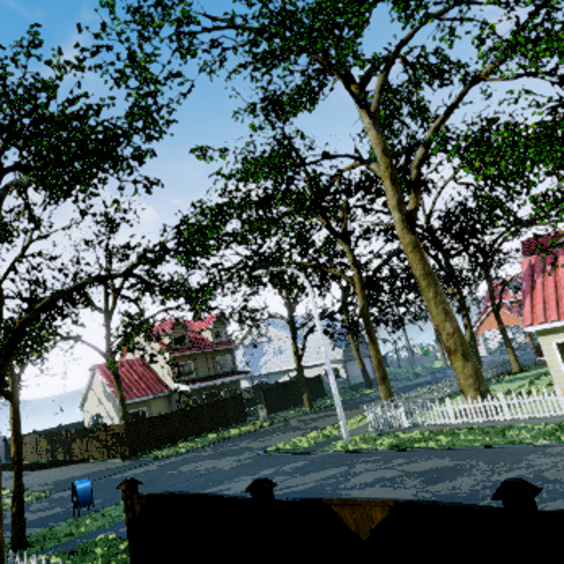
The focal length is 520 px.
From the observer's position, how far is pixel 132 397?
1665 inches

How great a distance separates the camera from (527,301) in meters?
28.1

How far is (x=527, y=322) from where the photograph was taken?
2715 centimetres

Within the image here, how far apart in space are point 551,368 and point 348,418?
496 inches

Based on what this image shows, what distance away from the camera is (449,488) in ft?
52.9

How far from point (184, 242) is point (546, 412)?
16.7 metres

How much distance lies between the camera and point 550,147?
436 inches

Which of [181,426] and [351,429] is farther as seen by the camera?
[181,426]

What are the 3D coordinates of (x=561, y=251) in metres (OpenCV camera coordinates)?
(13.94, -1.87, 29.08)

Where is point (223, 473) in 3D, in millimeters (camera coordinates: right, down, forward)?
(-2798, 8237, 23991)

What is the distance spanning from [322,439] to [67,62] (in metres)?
23.3

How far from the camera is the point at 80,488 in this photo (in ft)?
64.8

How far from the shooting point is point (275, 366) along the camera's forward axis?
202 ft

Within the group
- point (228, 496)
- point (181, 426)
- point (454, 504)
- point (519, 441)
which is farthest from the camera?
point (181, 426)

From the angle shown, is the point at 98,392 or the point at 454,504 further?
the point at 98,392

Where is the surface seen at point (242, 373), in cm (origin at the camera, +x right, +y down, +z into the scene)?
(-403, 813, 4978)

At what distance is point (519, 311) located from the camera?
7908cm

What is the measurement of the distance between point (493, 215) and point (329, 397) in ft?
84.0

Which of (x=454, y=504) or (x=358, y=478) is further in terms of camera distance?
(x=358, y=478)

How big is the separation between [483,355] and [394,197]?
162ft

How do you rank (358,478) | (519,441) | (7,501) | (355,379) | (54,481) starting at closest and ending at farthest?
1. (358,478)
2. (519,441)
3. (7,501)
4. (54,481)
5. (355,379)

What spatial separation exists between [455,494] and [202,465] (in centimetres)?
1492

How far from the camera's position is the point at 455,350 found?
26650 mm
